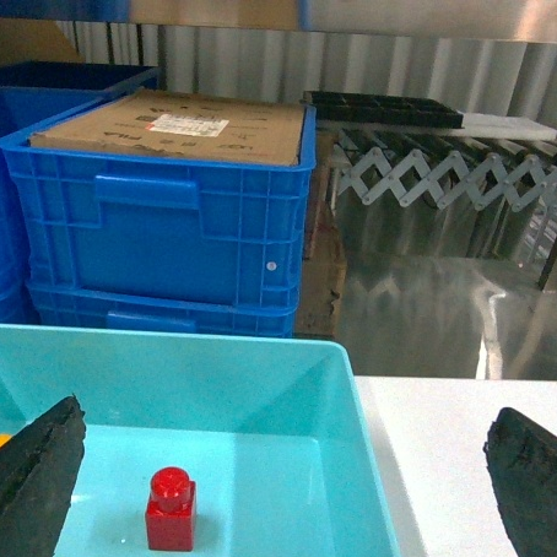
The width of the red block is 3.1 cm.
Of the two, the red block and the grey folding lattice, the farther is the grey folding lattice.
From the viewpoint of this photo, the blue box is 41.2 cm away.
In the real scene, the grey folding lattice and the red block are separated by 133.0 cm, point to point.
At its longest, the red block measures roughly 6.0 cm.
